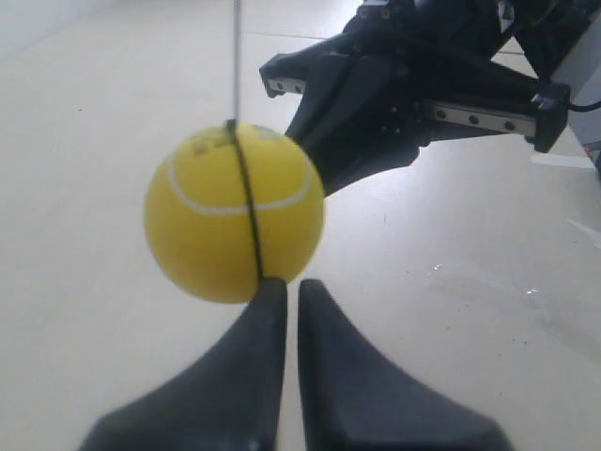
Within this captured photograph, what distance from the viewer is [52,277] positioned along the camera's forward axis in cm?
32.8

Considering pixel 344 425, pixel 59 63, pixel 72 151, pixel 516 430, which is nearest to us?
pixel 344 425

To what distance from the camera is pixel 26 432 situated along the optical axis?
0.242m

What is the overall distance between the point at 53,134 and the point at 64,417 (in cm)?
32.8

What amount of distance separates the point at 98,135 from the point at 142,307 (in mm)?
250

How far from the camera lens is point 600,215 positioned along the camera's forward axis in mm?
359

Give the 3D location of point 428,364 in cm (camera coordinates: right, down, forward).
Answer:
(7.4, 9.1, 26.6)

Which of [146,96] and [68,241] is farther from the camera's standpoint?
[146,96]

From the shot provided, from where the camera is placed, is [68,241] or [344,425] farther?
[68,241]

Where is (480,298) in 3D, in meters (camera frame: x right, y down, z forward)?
(0.117, 0.061, 0.301)

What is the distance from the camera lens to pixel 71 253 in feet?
1.134

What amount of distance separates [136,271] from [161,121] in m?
0.222

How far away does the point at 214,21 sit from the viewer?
0.766m

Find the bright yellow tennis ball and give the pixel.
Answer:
(202, 236)

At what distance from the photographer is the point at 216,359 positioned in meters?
0.077

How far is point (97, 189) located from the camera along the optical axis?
0.408 m

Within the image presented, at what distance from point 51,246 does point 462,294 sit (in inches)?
11.80

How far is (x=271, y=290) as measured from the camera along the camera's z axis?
0.107 m
